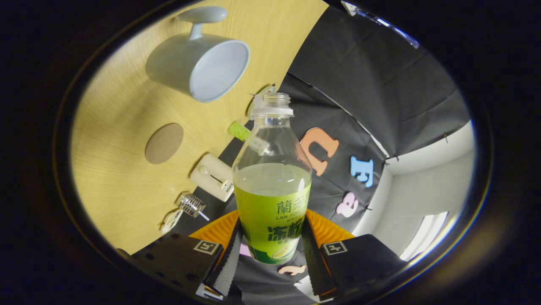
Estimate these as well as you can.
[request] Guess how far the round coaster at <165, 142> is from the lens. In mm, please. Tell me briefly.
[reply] Roughly 254 mm from the viewpoint.
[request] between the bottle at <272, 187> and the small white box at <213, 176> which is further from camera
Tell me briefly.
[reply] I think the small white box.
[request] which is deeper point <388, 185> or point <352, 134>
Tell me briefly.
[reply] Point <388, 185> is further.
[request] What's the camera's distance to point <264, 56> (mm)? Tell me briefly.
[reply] It's 355 mm away.
